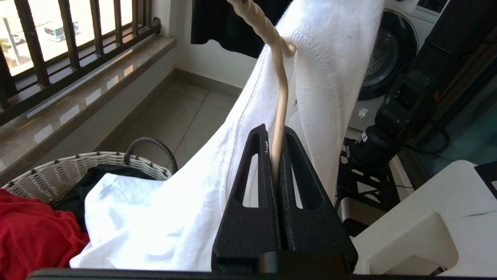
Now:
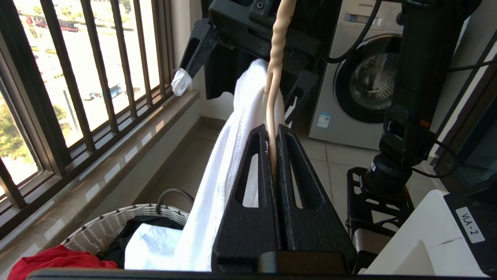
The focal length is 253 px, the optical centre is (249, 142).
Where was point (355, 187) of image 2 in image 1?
[342, 157]
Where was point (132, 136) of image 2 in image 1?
[95, 76]
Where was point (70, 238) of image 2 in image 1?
[14, 182]
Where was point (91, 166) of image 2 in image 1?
[42, 103]
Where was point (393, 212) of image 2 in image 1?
[375, 184]
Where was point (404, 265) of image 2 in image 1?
[407, 235]
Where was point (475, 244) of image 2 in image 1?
out of view
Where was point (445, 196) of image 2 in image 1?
[476, 168]
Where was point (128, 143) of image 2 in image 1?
[91, 83]
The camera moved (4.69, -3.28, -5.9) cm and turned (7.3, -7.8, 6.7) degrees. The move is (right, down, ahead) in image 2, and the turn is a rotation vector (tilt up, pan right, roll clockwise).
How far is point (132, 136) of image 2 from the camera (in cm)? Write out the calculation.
In image 1: (95, 76)
Lens distortion: small
With the camera's turn undone = (95, 76) rotated by (-7.3, 7.8, -6.7) degrees = (137, 128)
Disparity in y = 128 - 136 = -8 px, too small to triangulate
Depth ≈ 105.8 cm
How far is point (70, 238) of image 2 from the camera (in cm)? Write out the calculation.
In image 1: (14, 182)
Lens distortion: small
With the camera's turn undone = (14, 182) rotated by (-7.3, 7.8, -6.7) degrees = (72, 233)
Disparity in y = 233 - 238 = -5 px, too small to triangulate
Depth ≈ 58.2 cm
